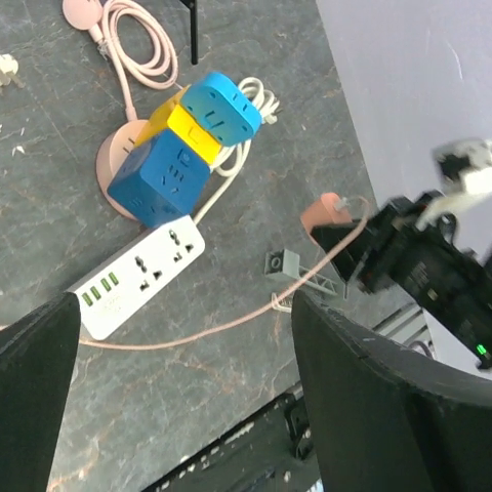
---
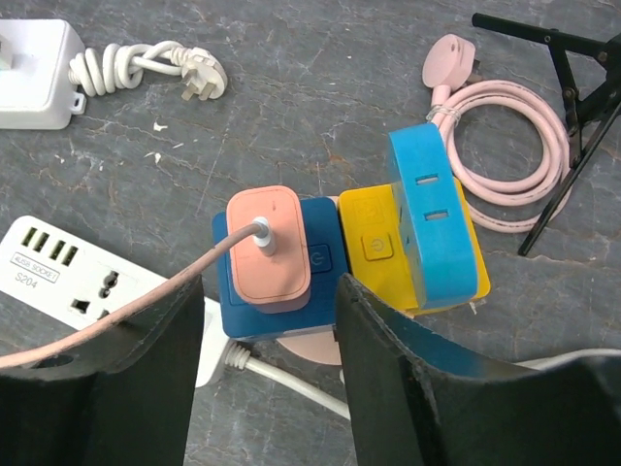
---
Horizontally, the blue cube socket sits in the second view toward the right.
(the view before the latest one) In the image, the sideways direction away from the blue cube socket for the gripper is right.
